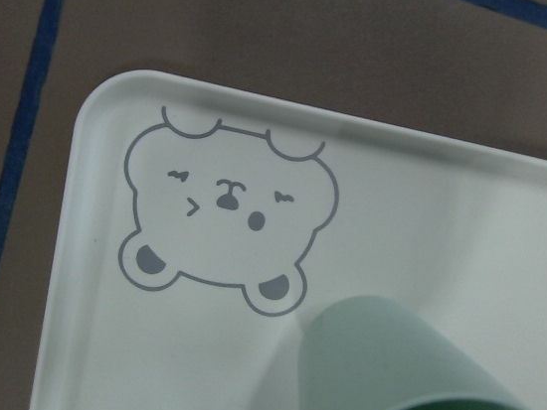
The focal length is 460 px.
How far does the spot at pixel x=189, y=199 lie from the point of view of this shot? Answer in centimetres. Answer in JSON.
Answer:
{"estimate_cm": 21.8}
Not the pixel distance, the real one: how far is the spot at pixel x=238, y=185 from the spot at pixel x=470, y=34? Answer in centimetres. Answer in JSON.
Answer:
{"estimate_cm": 12.7}
distance from the spot at pixel x=266, y=190 to the spot at pixel x=189, y=199? Answer in centimetres. Answer in JSON.
Answer:
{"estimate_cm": 3.7}
Could you estimate how far the spot at pixel x=266, y=190 is from the camera? Answer in centimetres. Answer in JSON.
Answer:
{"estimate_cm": 21.9}
Find the distance between the spot at pixel x=1, y=154 and the camera. Answer in centimetres. Answer in JSON.
Answer:
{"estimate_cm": 21.5}
Give me the direct distance from the spot at pixel x=249, y=164 to the spot at pixel x=1, y=154. Answer in centimetres. Answer in JSON.
Answer:
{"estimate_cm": 11.8}
Along the viewing direction, how far away is the spot at pixel x=238, y=185? Answer in centimetres. Answer in JSON.
Answer:
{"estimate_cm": 21.8}
